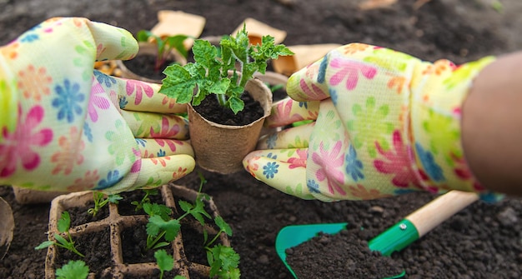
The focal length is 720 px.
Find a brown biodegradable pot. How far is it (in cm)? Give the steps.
Pixel: (227, 137)
Endpoints: (198, 164), (271, 92)
Size in pixels = sqrt((271 - 198)**2 + (164 - 92)**2) = 103 px
Physical size ~ 8.3 cm
Distance = focal length * physical size / size in pixels = 720 * 8.3 / 103 = 58.0 cm
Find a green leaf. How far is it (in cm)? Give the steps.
Pixel: (178, 84)
Endpoints: (168, 66), (187, 102)
Size in pixels = sqrt((187 - 168)**2 + (102 - 66)**2) = 41 px
Physical size ~ 3.1 cm
Distance = focal length * physical size / size in pixels = 720 * 3.1 / 41 = 54.4 cm
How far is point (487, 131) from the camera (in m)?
0.435
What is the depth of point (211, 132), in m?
0.566
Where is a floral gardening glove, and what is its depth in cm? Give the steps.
Pixel: (368, 128)
Endpoints: (243, 161), (491, 61)
Size in pixels = sqrt((491 - 243)**2 + (161 - 61)**2) = 267 px
Physical size ~ 18.1 cm
Distance = focal length * physical size / size in pixels = 720 * 18.1 / 267 = 48.8 cm
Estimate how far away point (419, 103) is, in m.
0.459
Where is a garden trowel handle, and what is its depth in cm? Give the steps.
Pixel: (421, 221)
Endpoints: (372, 250), (472, 192)
Size in pixels = sqrt((472 - 372)**2 + (250 - 192)**2) = 116 px
Physical size ~ 10.4 cm
Distance = focal length * physical size / size in pixels = 720 * 10.4 / 116 = 64.6 cm
